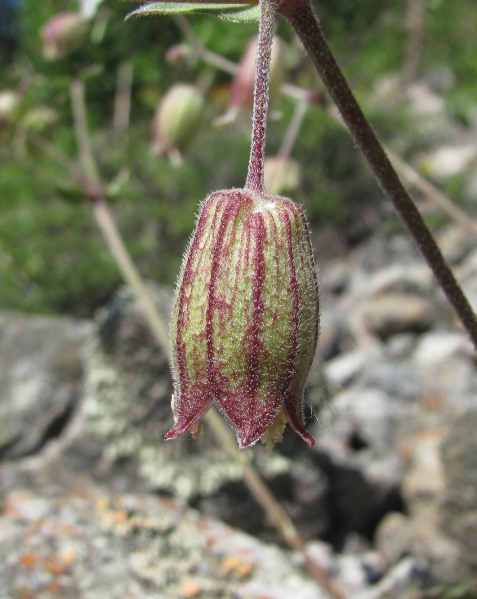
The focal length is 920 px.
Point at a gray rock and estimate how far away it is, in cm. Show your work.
Location: (398, 314)
Edge pixels: (363, 316), (435, 312)
Apparent size = sqrt((435 - 363)^2 + (316 - 312)^2) = 72 px
Physical size ≈ 2.3 cm
Distance from the camera = focal length * physical size / apparent size = 920 * 2.3 / 72 = 29.4 cm
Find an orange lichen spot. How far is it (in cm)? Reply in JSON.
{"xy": [235, 567], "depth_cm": 14.4}
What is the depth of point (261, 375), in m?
0.094
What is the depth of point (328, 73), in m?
0.092
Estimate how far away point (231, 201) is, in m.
0.096
